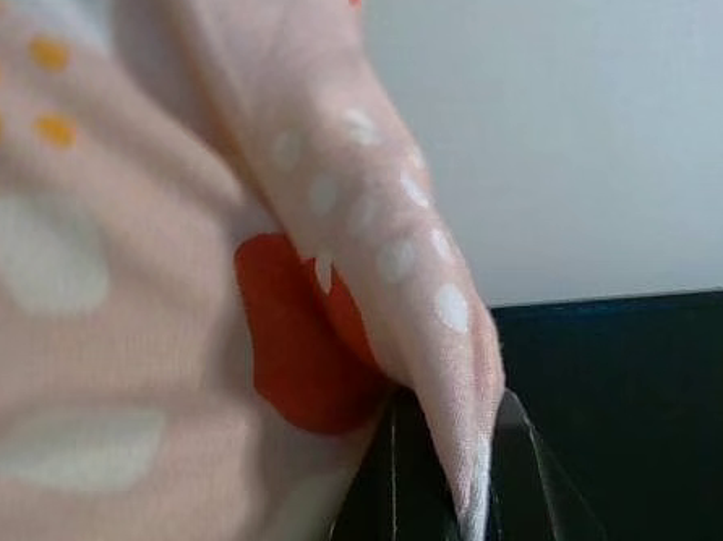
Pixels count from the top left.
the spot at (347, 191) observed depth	10.2 cm
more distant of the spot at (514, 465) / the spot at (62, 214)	the spot at (62, 214)
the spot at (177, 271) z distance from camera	10.3 cm
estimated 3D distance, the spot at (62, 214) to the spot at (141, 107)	2.9 cm
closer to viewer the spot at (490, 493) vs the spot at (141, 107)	the spot at (490, 493)
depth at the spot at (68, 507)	7.8 cm
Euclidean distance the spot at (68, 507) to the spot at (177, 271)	3.8 cm
